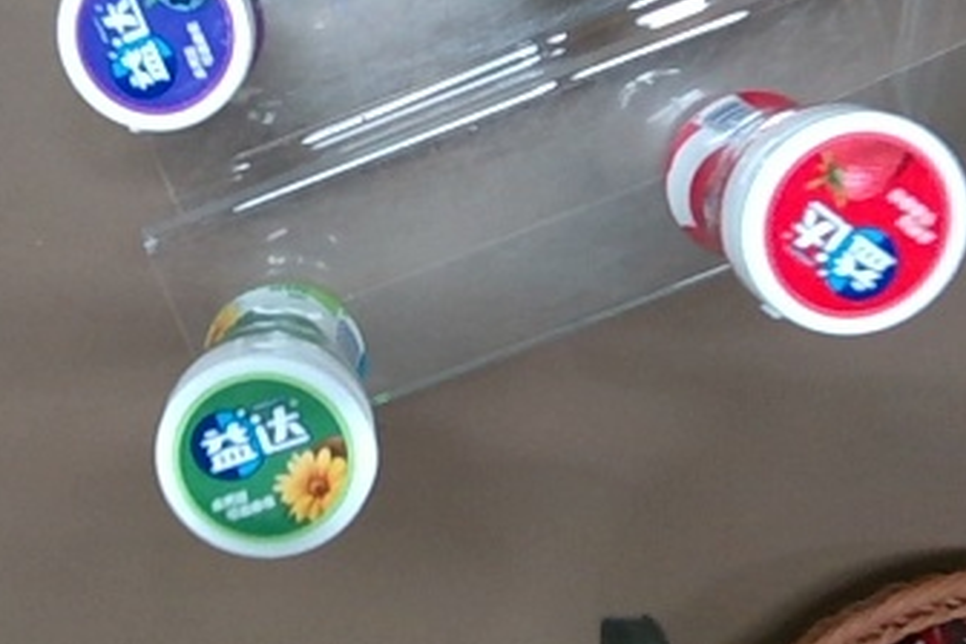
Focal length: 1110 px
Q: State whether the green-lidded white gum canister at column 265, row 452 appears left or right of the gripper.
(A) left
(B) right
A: A
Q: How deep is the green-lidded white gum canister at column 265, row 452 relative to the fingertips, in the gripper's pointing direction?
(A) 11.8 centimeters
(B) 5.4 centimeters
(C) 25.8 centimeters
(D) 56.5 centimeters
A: A
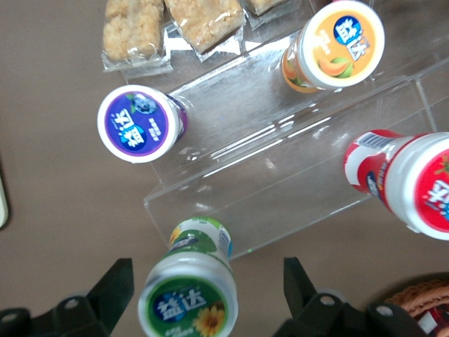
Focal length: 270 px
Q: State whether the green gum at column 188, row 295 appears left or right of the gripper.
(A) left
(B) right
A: A
